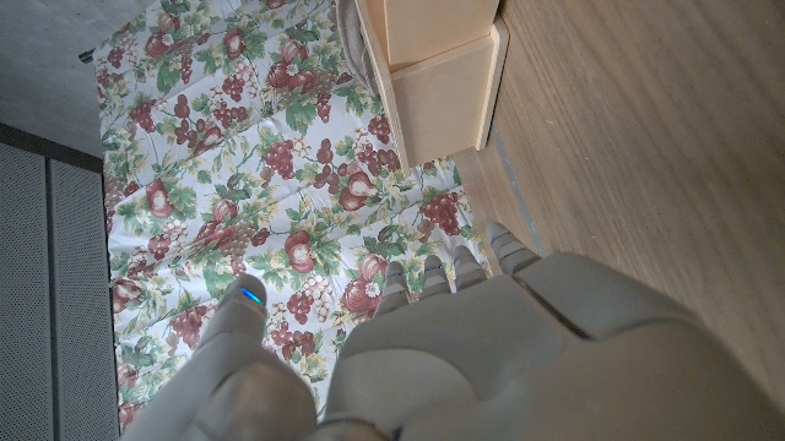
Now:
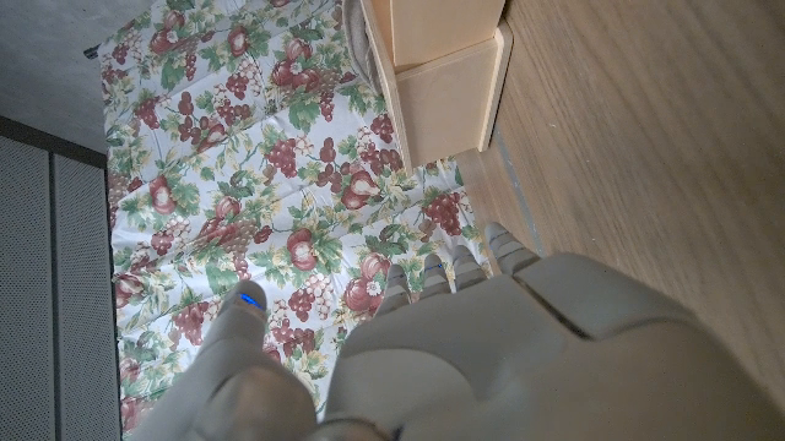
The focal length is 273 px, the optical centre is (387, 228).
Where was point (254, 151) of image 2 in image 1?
[251, 153]
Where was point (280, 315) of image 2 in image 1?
[278, 318]
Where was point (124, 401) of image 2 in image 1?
[122, 407]
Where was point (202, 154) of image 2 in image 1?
[199, 157]
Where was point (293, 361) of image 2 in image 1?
[292, 365]
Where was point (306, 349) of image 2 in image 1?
[305, 352]
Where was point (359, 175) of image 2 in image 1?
[357, 176]
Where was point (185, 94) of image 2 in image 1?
[181, 97]
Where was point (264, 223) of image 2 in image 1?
[261, 226]
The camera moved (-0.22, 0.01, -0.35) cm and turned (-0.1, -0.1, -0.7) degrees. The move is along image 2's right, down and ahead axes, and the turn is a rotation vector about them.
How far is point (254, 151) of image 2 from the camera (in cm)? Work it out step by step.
In image 1: (251, 153)
Lens distortion: small
With the camera's turn undone = (251, 153) rotated by (0.1, 0.1, 0.7) degrees = (252, 151)
Shift in x = 252 − 254 = -2 px, too small to triangulate
Depth ≈ 68.8 cm
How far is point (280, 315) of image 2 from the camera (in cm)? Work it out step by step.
In image 1: (278, 318)
Lens distortion: small
With the camera's turn undone = (278, 318) rotated by (0.1, 0.1, 0.7) degrees = (278, 316)
Shift in x = 278 − 280 = -2 px, too small to triangulate
Depth ≈ 60.0 cm
